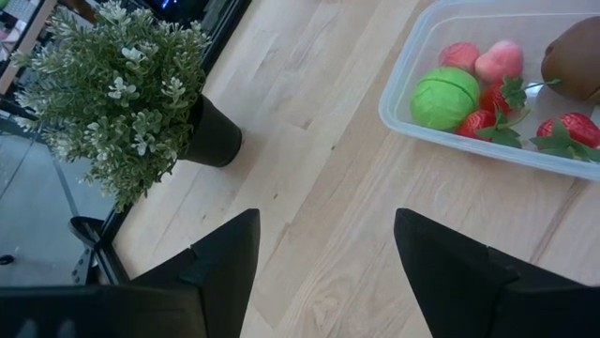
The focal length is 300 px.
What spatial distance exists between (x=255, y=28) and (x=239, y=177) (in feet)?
0.825

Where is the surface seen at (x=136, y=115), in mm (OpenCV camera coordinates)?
(-148, -50, 269)

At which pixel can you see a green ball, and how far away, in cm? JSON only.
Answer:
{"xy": [442, 97], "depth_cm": 23.1}

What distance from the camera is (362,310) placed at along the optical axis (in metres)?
0.253

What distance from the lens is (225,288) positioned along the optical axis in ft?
0.237

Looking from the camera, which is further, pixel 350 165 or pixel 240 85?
pixel 240 85

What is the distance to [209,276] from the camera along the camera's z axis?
0.206 ft

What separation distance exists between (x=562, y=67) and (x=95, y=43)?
1.195 ft

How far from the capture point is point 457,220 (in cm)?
23.6

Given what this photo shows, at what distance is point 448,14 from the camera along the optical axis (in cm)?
24.6

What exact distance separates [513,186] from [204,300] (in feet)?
0.785

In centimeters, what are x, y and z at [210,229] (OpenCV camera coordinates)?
(-11.7, 7.3, 38.6)

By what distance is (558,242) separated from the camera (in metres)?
0.199

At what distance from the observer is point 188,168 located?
0.454 metres

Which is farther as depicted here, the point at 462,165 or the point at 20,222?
the point at 20,222

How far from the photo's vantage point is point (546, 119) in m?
0.223

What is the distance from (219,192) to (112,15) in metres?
0.220

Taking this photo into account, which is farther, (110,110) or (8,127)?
(8,127)
